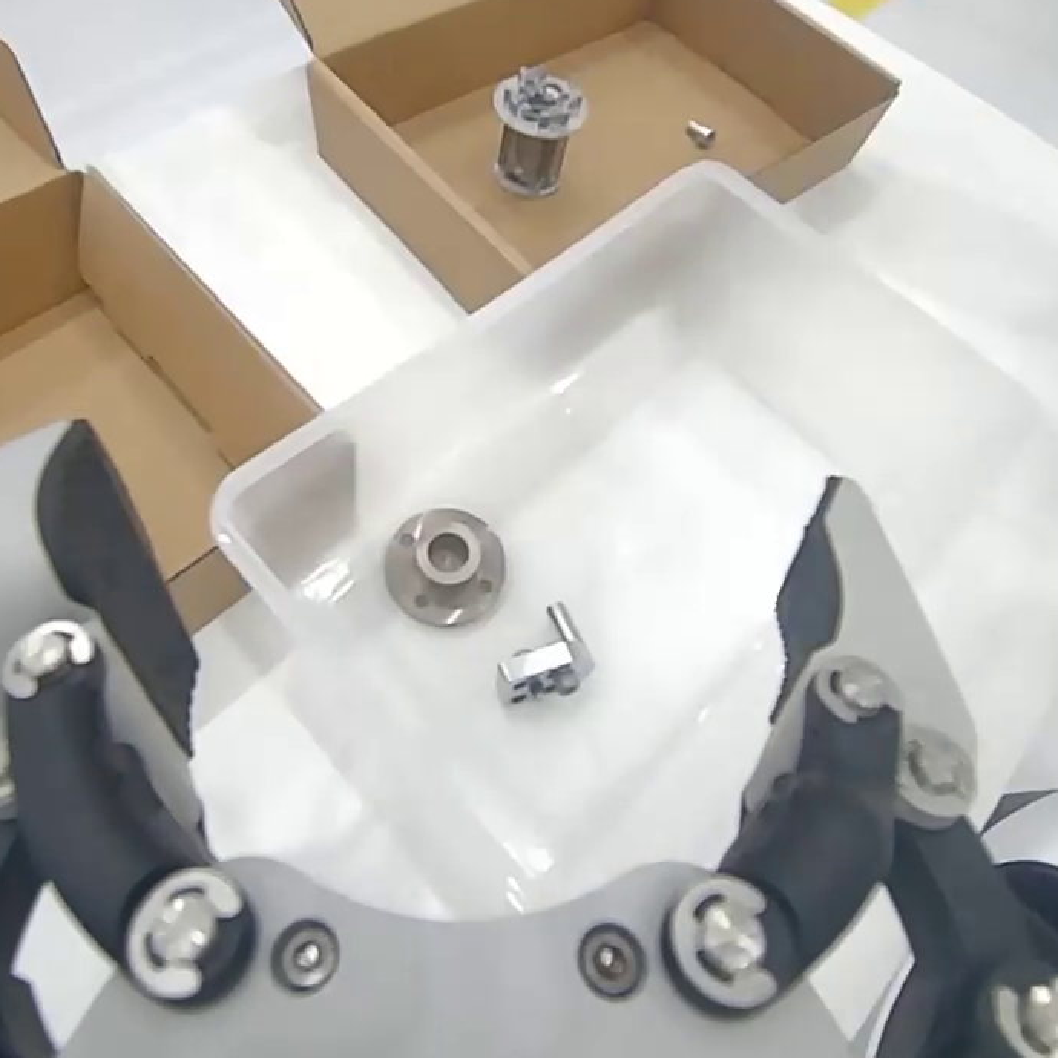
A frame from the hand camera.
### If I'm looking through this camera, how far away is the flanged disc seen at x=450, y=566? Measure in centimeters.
33.8 centimeters

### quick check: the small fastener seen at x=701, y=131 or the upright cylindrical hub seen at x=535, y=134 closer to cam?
the upright cylindrical hub

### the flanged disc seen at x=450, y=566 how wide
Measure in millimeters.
57 millimeters

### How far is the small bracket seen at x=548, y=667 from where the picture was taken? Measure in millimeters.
314 millimeters

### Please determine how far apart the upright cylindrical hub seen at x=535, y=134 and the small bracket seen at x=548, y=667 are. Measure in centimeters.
29.5 centimeters

